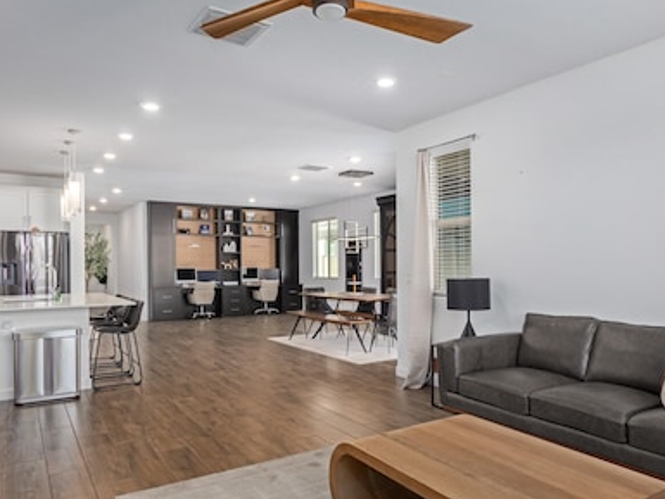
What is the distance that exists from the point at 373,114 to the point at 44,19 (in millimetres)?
2901

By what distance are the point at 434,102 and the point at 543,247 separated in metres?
1.67

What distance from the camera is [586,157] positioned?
3892mm

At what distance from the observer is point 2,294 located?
24.8 ft

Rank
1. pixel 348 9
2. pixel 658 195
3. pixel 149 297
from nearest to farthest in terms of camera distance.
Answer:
1. pixel 348 9
2. pixel 658 195
3. pixel 149 297

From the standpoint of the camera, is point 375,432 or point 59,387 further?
point 59,387

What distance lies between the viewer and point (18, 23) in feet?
10.6

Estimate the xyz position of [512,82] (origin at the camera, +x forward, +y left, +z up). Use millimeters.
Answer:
(4256, -1490, 1382)

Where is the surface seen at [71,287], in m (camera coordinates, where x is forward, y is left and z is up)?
(8.07, 4.00, -0.59)

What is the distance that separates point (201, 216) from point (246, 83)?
29.1 ft

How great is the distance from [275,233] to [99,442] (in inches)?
397

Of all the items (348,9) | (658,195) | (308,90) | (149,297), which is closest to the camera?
(348,9)

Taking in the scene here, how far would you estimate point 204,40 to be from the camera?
3494 mm

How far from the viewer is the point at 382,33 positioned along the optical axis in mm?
3382

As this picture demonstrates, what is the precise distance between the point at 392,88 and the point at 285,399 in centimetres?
296

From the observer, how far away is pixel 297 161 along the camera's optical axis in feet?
24.5

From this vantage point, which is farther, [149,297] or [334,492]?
[149,297]

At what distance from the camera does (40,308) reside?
16.3ft

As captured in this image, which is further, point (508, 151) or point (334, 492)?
point (508, 151)

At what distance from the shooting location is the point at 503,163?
15.0 feet

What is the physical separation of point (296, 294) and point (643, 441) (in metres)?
11.0

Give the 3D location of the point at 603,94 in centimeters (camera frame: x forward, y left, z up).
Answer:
(378, -201, 115)

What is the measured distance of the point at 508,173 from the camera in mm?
4518
